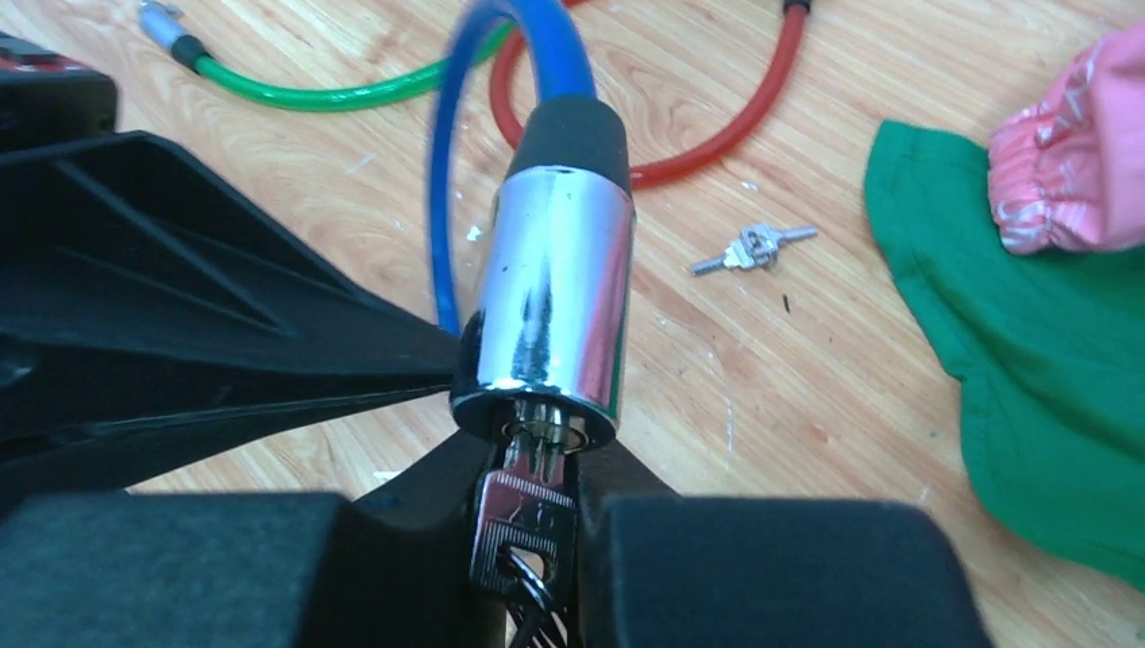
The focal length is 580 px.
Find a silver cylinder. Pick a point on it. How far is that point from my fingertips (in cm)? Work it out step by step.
Where the fingertips would meet: pixel (543, 397), depth: about 14.9 cm
Silver cylinder: pixel (542, 338), depth: about 7.9 cm
Ahead = object depth - fingertip depth = 7.9 - 14.9 = -7.0 cm
Right of the fingertips: about 0.3 cm
Down from the fingertips: about -1.7 cm
Total distance = sqrt(ahead^2 + right^2 + down^2) = sqrt((-7.0)^2 + 0.3^2 + (-1.7)^2) = 7.2 cm
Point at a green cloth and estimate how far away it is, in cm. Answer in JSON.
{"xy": [1032, 320], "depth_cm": 27.5}
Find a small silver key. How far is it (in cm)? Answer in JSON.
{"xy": [752, 250], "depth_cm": 31.2}
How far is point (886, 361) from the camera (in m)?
0.29
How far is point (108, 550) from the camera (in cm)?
3.2
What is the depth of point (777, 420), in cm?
28.2
